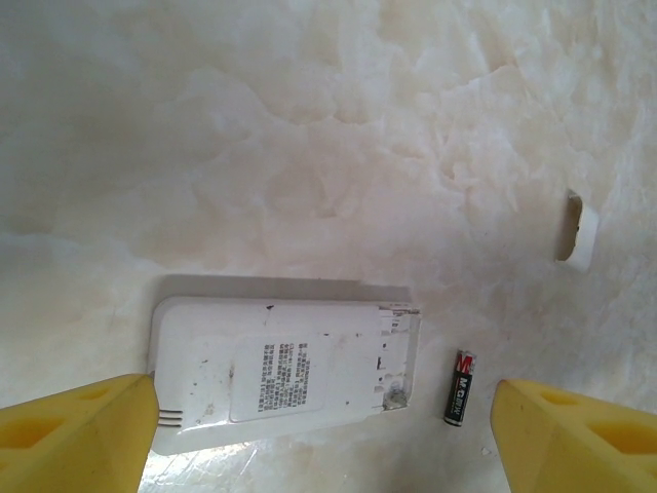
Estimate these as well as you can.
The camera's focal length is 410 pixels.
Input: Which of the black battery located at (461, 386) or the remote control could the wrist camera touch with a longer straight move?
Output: the black battery
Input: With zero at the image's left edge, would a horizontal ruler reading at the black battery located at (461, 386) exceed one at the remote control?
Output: yes
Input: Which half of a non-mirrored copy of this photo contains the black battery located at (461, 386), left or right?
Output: right
